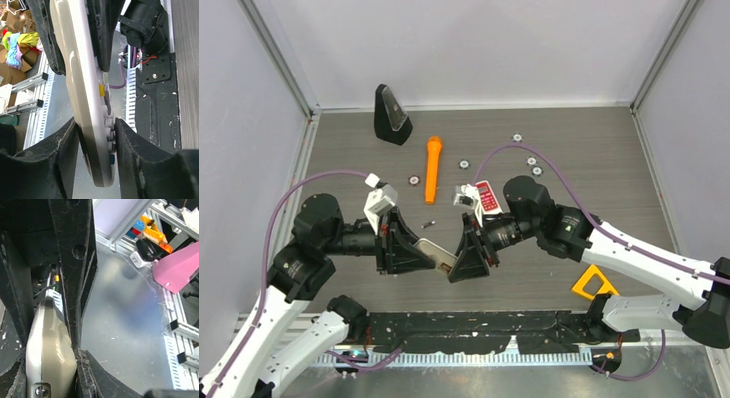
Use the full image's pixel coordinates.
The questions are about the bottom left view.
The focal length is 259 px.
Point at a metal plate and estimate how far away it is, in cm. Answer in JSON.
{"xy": [119, 325], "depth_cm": 68.8}
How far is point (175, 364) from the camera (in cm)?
72.7
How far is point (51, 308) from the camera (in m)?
0.146
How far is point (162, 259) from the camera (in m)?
0.909
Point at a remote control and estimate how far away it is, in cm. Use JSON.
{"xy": [48, 336], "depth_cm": 11.0}
